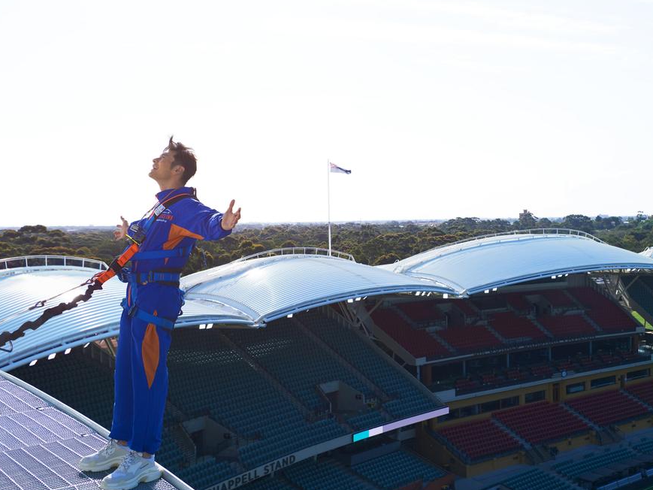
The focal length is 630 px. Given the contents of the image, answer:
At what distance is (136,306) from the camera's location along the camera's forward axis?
273 inches

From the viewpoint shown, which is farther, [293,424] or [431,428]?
[431,428]

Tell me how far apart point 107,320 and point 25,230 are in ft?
210

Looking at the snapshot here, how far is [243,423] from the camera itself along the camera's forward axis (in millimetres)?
23114

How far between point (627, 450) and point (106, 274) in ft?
104

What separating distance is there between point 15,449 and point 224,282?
66.4ft

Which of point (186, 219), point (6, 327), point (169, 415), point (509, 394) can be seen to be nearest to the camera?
point (186, 219)

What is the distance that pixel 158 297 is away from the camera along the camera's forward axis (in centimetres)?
691

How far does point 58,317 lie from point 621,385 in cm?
3242

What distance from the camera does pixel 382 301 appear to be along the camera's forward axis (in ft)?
115

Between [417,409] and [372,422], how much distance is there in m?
2.72

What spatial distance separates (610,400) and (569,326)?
470cm

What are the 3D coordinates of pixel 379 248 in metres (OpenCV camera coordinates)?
(6.70, 0.44, 78.33)

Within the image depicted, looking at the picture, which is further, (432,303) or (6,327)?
(432,303)

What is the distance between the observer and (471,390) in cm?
3096

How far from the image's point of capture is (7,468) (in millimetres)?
6957

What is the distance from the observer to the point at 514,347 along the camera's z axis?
33843 millimetres

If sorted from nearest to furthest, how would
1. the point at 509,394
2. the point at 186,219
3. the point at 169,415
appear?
the point at 186,219 < the point at 169,415 < the point at 509,394

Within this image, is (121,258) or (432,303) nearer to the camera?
(121,258)

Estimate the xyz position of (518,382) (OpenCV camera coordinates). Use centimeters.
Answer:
(1009, 724, 3247)

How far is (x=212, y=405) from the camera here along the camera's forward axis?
23496 mm

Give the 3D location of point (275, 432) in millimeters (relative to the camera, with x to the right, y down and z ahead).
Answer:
(-1895, 6972, 23146)

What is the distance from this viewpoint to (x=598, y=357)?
36.8 meters
